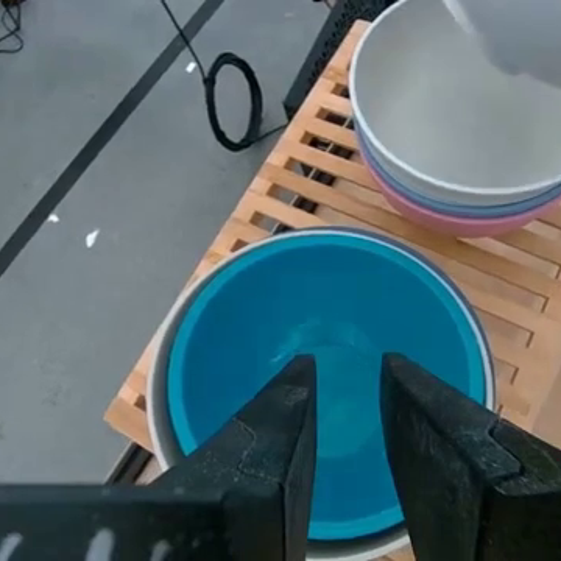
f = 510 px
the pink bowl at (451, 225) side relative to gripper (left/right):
right
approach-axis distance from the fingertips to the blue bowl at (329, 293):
18.1 centimeters
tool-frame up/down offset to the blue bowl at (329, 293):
5.0 centimeters down
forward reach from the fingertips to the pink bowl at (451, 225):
19.7 centimeters
